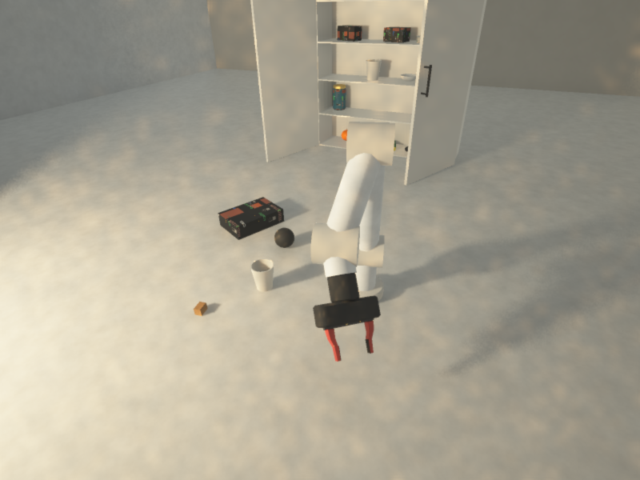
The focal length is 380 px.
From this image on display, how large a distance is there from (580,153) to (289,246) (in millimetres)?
1837

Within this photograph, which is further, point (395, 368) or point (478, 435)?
point (395, 368)

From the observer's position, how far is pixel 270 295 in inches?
46.15

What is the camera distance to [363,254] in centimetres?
104.7

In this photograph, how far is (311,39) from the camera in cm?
200.4

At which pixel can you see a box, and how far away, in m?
[250, 218], 1.465 m

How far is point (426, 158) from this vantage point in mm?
1832

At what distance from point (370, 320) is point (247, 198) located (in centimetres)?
105.1

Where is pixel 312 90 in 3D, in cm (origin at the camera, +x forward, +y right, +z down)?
(213.8, -4.3, -84.5)

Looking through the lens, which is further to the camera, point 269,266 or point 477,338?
point 269,266

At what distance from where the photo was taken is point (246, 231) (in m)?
1.45

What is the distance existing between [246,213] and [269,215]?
0.307 ft

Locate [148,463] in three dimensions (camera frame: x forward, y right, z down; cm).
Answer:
(75.5, -34.1, 44.5)

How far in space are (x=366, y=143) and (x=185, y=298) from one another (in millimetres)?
733

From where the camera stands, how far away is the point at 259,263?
47.01 inches

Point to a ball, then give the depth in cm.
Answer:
(284,238), 134.5 cm

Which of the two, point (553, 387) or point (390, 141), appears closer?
point (390, 141)

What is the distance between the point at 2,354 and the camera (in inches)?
39.15

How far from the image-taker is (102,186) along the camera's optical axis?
1.89 meters

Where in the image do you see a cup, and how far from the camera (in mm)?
(265, 277), 1149 mm
